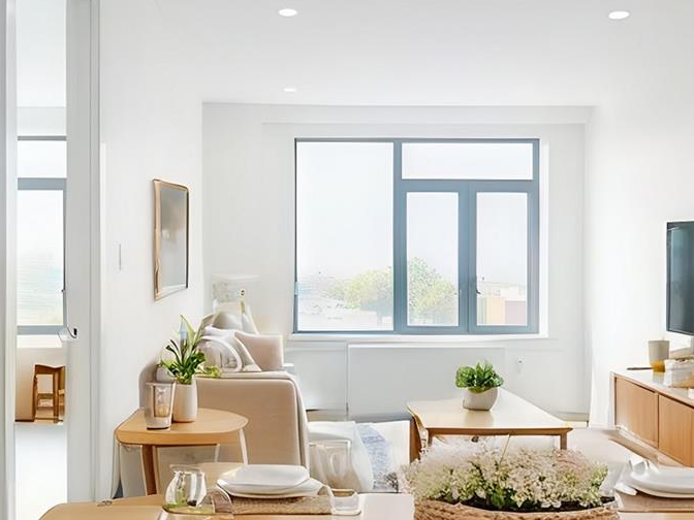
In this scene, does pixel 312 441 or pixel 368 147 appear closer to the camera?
pixel 312 441

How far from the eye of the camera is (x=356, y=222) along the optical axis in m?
8.60

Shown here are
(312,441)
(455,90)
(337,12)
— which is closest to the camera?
(312,441)

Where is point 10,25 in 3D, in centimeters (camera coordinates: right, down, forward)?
(-88, -61, 260)

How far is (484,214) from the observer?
8696mm

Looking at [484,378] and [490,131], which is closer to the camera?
[484,378]

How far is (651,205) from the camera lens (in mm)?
7049

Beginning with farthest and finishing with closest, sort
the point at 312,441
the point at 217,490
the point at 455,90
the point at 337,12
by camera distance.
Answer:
the point at 455,90 → the point at 337,12 → the point at 312,441 → the point at 217,490

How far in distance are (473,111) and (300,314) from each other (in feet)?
7.36

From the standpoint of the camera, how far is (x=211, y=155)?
8303 mm

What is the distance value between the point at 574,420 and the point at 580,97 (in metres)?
2.61

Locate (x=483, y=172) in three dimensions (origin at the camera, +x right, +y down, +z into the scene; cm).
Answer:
(117, -75, 871)

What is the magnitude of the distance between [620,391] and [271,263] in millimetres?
3061

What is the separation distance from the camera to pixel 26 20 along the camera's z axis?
5.47m

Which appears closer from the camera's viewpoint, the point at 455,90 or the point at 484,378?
the point at 484,378

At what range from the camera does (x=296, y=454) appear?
172 inches

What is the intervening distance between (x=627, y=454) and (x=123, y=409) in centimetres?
333

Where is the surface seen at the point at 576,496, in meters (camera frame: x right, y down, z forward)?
(0.33, 0.34, 1.44)

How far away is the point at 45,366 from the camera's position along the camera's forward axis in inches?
311

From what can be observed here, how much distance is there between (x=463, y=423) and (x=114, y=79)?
8.00 ft

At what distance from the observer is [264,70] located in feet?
22.6

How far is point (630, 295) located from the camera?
7.42 m

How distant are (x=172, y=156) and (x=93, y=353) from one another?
101 inches
